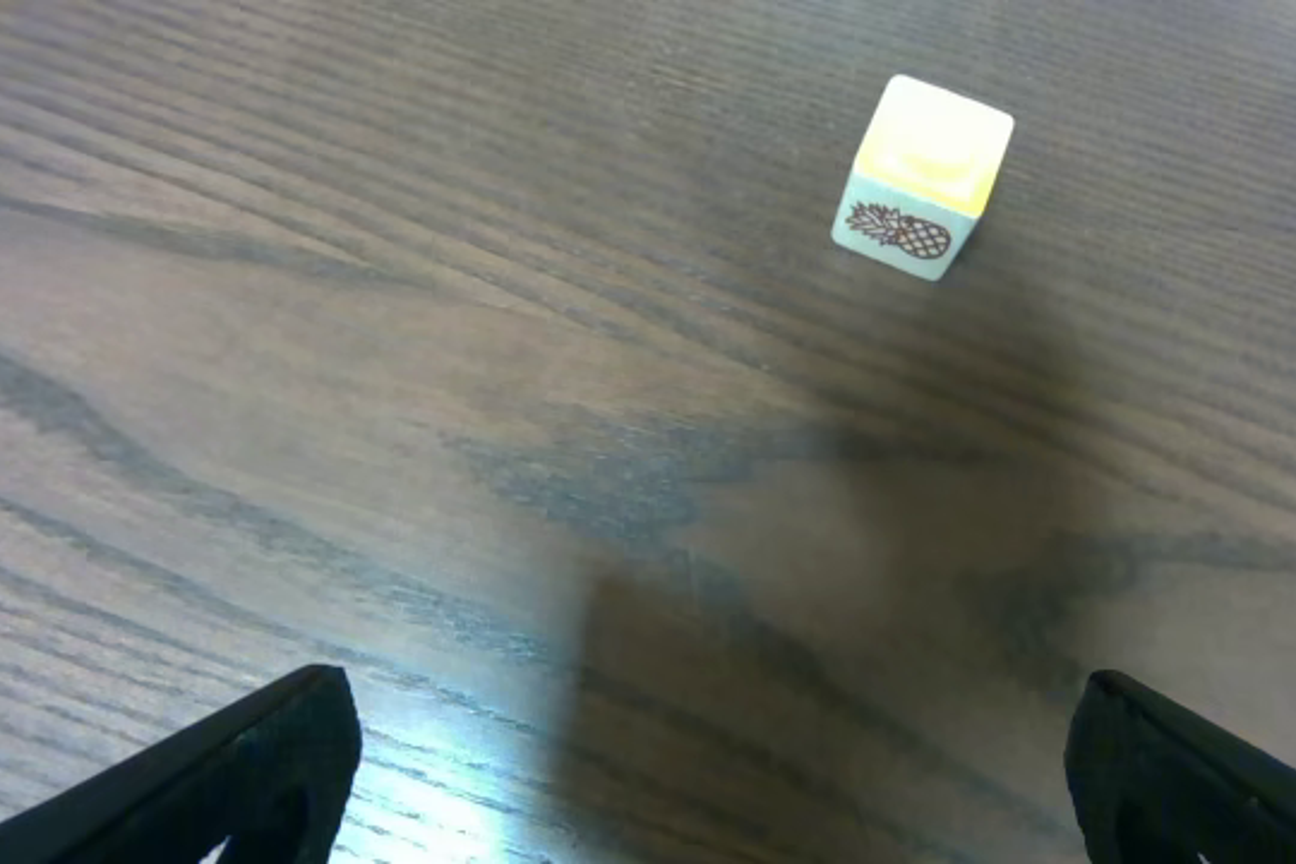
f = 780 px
Operator: What gripper opening do I need for the plain pale cube seen at <937, 135>? Answer in centimeters. No need to be exact.
Robot: approximately 3 cm
